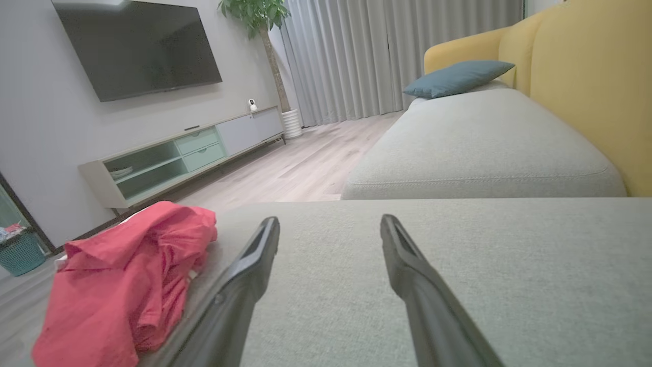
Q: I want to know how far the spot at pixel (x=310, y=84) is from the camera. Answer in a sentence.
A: The spot at pixel (x=310, y=84) has a depth from the camera of 382.7 cm.
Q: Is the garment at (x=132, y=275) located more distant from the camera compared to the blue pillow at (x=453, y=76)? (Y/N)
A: N
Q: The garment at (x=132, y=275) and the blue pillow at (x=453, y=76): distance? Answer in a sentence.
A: The vector from the garment at (x=132, y=275) to the blue pillow at (x=453, y=76) has a length of 166.7 cm.
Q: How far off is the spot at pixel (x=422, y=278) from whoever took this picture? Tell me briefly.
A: The depth of the spot at pixel (x=422, y=278) is 7.2 cm.
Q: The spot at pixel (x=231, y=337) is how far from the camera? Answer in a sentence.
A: The spot at pixel (x=231, y=337) is at a depth of 6.3 cm.
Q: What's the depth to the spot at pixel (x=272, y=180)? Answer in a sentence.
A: The spot at pixel (x=272, y=180) lies at roughly 194.4 cm from the camera.
